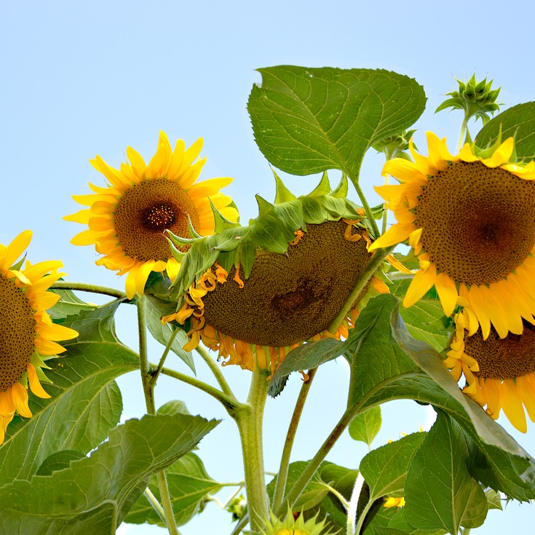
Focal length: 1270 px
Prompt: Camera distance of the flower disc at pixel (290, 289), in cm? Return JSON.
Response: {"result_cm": 93.8}

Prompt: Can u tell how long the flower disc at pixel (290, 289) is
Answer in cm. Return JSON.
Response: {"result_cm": 12.6}

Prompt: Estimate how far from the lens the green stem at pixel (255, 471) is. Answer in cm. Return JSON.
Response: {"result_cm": 96.2}

